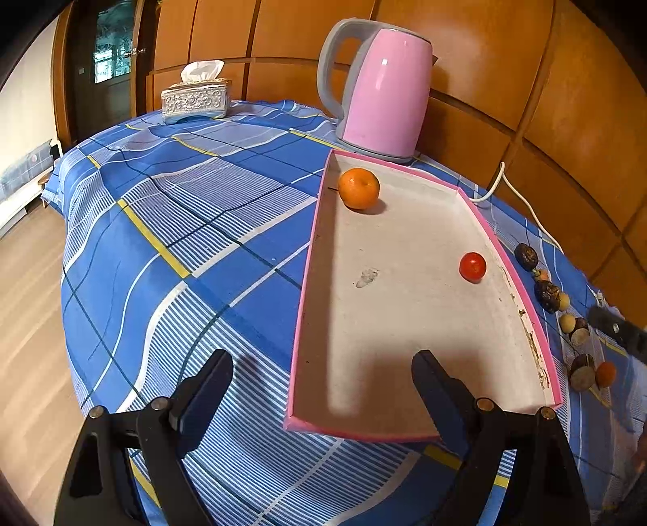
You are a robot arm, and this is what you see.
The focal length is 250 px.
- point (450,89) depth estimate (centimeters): 35.2
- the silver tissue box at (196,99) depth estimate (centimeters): 41.1
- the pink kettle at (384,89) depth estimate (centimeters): 28.1
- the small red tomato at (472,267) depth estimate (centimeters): 18.9
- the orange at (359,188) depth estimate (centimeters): 21.7
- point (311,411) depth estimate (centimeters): 11.1
